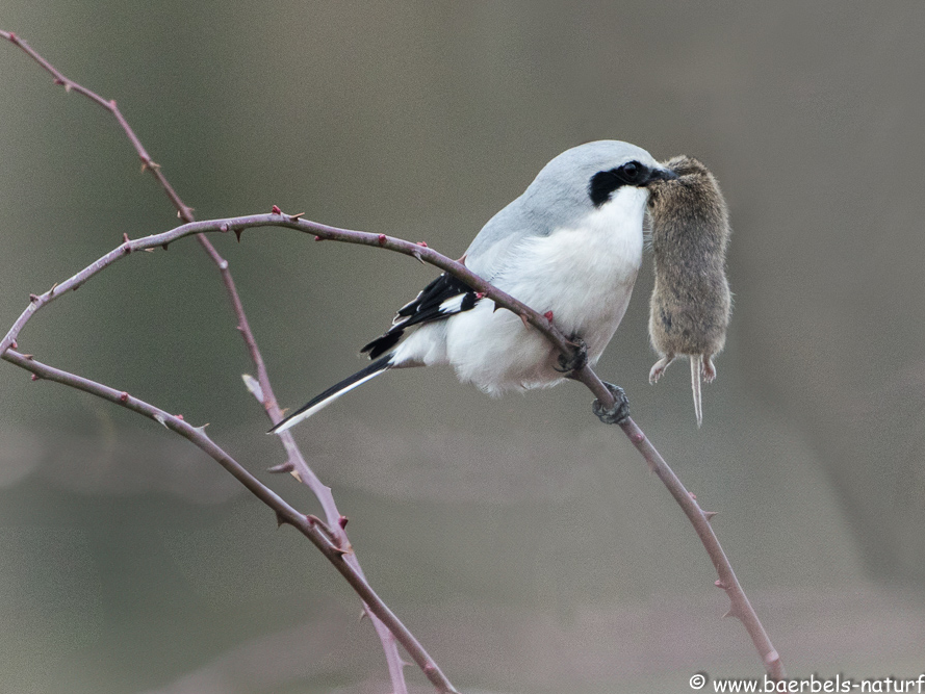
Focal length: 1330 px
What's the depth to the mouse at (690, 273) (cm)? The depth is 56.5 cm.
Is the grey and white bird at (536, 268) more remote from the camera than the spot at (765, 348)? No
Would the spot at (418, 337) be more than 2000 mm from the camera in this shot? No
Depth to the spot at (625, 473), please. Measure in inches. About 33.3 in.
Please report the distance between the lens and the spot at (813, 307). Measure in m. It's about 0.848 m away.
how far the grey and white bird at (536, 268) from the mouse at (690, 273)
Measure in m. Roughly 0.112 m in a straight line.
